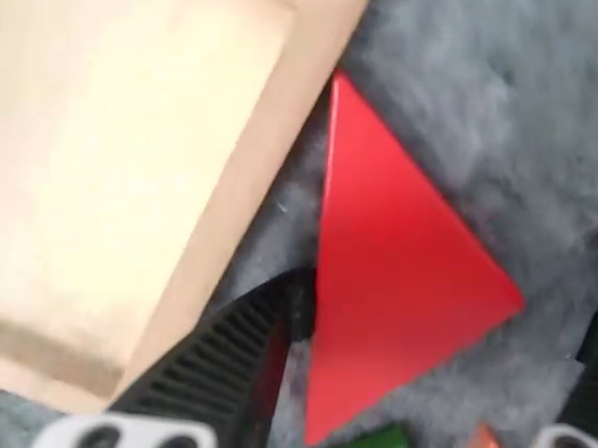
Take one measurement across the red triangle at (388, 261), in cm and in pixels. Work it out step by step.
Real span ≈ 4.2 cm
Opposite edges: (318, 257), (502, 270)
Span in pixels = √((502 − 318)² + (270 − 257)²) = 184 px
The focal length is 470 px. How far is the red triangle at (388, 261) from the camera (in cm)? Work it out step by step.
Distance = focal length × real span / span in pixels = 470 × 4.2 / 184 = 10.7 cm
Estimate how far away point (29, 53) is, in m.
0.097
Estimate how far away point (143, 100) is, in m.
0.100
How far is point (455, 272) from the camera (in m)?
0.108
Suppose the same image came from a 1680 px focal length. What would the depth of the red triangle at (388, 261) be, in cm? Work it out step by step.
Distance = focal length × real span / span in pixels = 1680 × 4.2 / 184 = 38.3 cm
